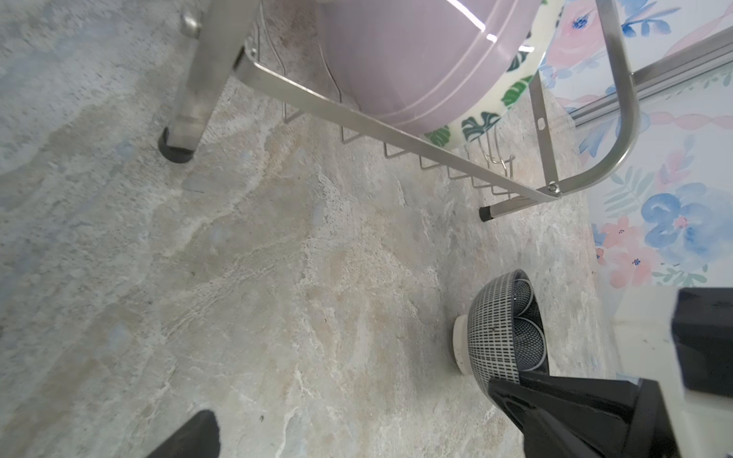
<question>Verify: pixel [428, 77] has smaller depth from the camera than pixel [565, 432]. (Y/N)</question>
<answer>N.</answer>
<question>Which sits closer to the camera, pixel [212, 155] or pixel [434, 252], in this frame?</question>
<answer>Pixel [212, 155].</answer>
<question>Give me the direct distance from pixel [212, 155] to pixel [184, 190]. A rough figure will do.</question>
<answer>Roughly 1 inch.</answer>
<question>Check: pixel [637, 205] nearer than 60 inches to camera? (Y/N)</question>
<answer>Y.</answer>
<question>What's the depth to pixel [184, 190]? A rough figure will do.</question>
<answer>Roughly 7 inches.</answer>
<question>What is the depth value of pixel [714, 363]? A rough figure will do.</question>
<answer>Roughly 4 inches.</answer>
